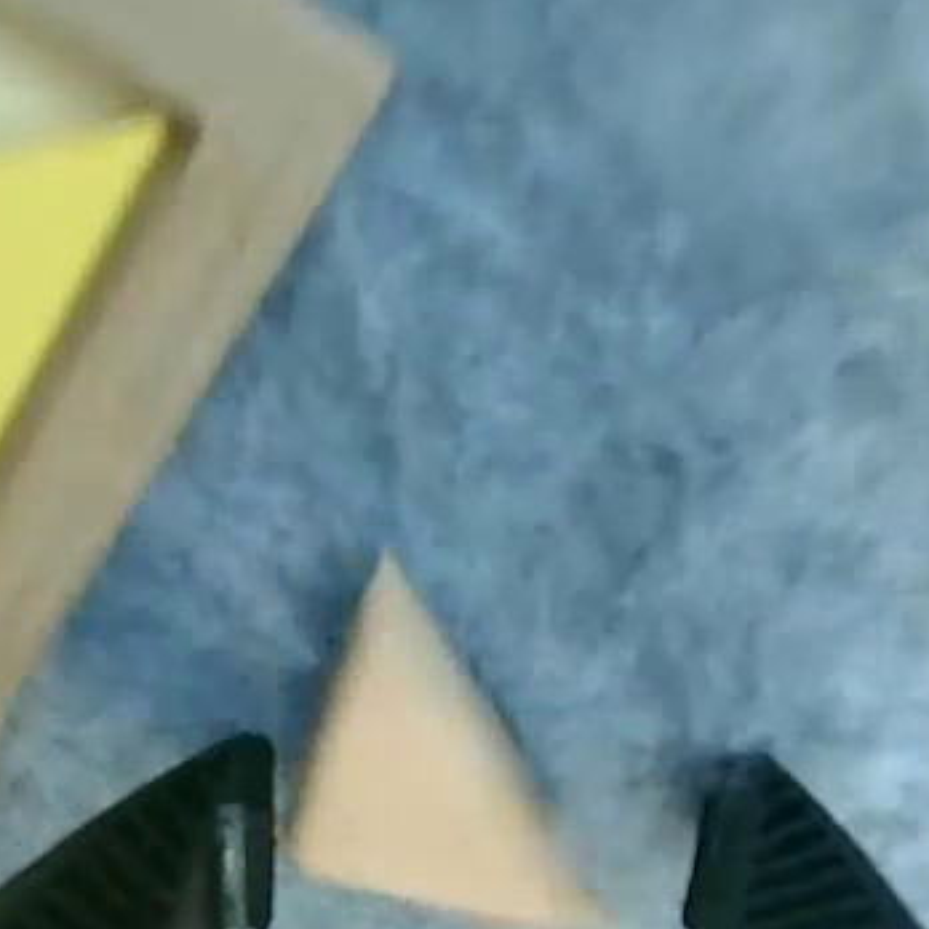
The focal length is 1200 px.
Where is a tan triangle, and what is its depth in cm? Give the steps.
Pixel: (423, 775)
Opposite edges: (295, 857), (506, 736)
Size in the image = sqrt((506 - 295)^2 + (857 - 736)^2) = 243 px
Actual size ≈ 2.3 cm
Depth = focal length * actual size / size in the image = 1200 * 2.3 / 243 = 11.4 cm
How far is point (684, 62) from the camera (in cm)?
9.0
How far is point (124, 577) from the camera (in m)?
0.113
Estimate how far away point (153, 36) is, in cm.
8.2
